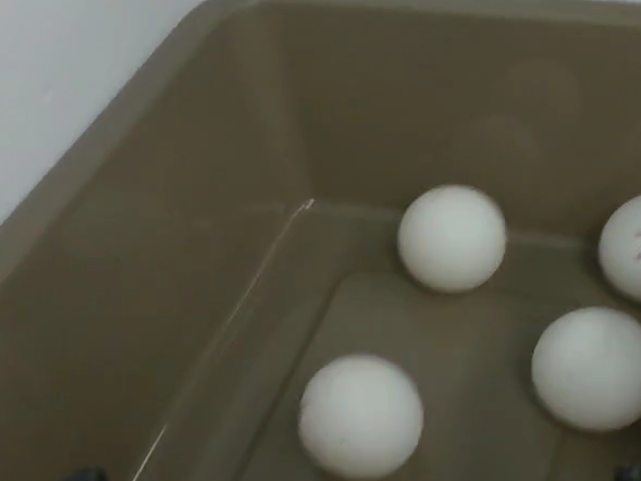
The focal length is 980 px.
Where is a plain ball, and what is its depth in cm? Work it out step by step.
Location: (454, 221)
Edges: (397, 238), (506, 238)
Size in the image = 506 - 397 = 109 px
Real size ≈ 4.0 cm
Depth = focal length * real size / size in the image = 980 * 4.0 / 109 = 36.0 cm
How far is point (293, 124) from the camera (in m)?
0.39
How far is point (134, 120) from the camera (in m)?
0.31
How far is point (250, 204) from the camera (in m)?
0.39
